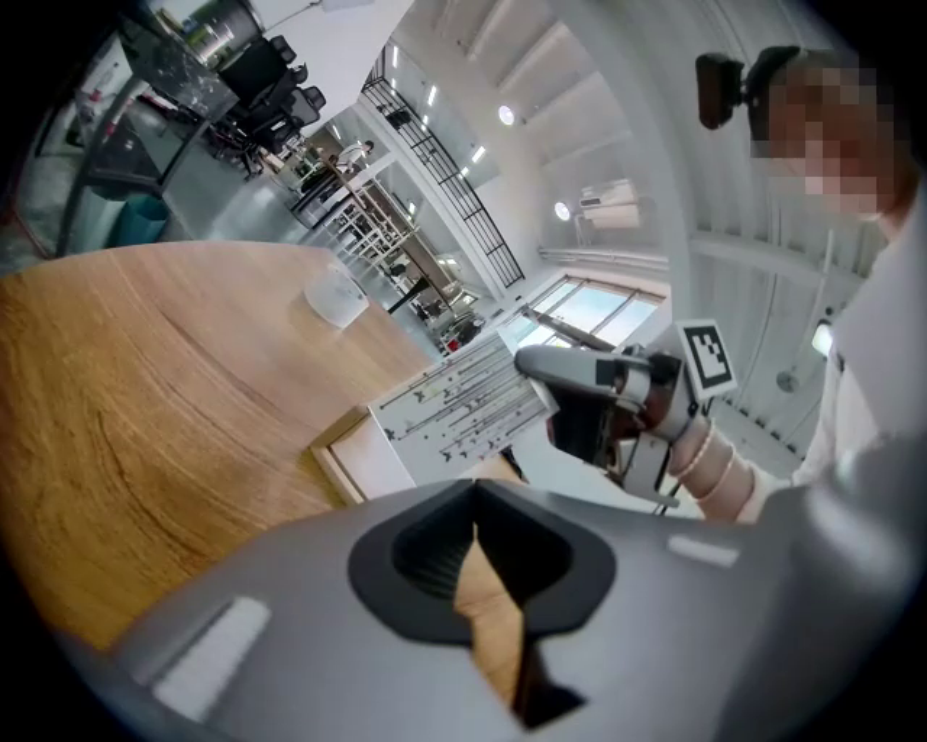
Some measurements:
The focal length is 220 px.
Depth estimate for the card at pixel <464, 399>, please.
0.178m
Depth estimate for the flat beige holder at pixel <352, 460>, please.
0.160m
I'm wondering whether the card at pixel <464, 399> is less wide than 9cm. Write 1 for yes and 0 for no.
0
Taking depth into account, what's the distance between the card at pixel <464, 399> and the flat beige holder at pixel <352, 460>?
0.106m
